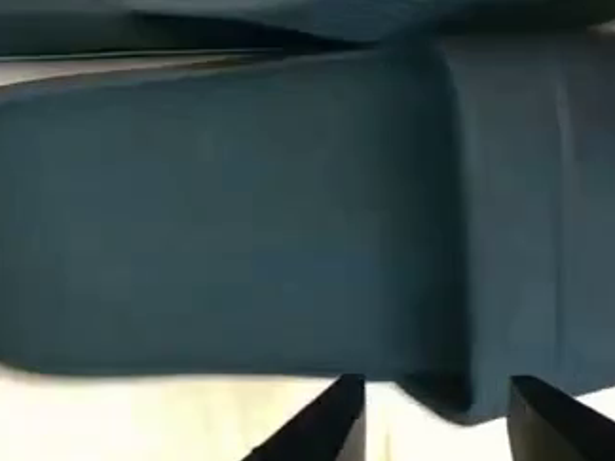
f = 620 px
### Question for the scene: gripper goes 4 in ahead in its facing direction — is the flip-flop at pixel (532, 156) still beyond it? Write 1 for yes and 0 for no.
0

